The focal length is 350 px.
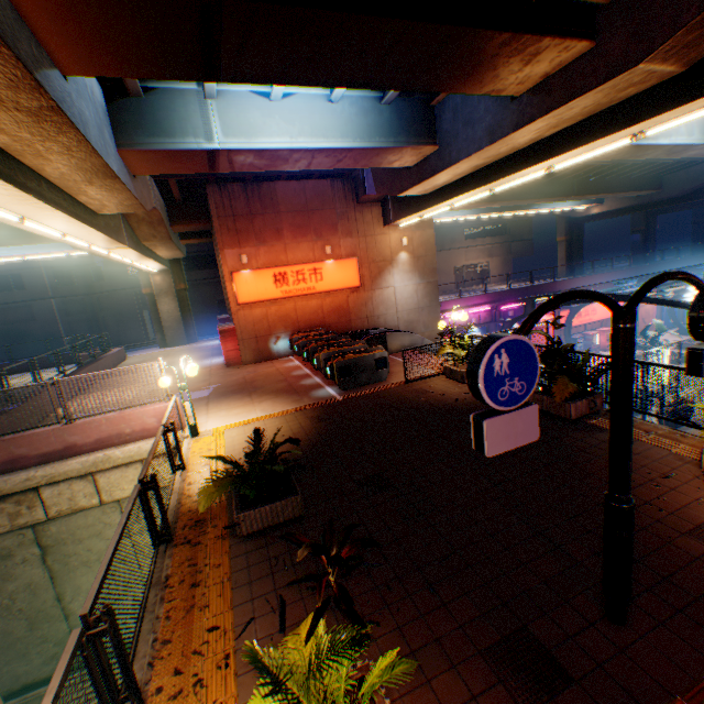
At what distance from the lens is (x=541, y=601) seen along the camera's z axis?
390cm

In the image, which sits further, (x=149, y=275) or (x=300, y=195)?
(x=149, y=275)

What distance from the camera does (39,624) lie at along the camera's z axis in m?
9.56

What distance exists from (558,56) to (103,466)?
47.4ft

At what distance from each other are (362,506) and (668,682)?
3844 millimetres

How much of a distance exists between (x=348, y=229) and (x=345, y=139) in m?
8.26

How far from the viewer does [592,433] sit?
717 centimetres

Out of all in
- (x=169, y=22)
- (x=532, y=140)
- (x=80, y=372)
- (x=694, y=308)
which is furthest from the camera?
(x=80, y=372)

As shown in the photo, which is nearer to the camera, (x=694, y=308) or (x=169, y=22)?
(x=694, y=308)

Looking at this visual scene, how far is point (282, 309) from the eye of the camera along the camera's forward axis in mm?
18625

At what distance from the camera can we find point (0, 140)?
6.03m

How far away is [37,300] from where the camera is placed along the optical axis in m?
34.5

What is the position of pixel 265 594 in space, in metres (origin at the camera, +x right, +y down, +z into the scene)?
(-1.09, 3.07, 4.46)

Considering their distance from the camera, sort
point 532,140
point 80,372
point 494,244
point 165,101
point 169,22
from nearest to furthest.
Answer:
1. point 169,22
2. point 165,101
3. point 532,140
4. point 80,372
5. point 494,244

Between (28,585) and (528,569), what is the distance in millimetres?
12397

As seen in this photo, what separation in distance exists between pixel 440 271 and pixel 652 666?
165 ft

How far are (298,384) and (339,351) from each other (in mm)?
2011

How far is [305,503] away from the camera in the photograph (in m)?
6.20

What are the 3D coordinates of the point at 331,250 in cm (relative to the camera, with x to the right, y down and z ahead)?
(-110, -551, 1908)

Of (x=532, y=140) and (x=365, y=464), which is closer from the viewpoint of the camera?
(x=365, y=464)

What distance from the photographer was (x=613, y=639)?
3.43m

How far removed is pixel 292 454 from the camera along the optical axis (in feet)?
26.3

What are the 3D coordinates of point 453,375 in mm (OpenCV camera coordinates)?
(3279, 762, 11344)
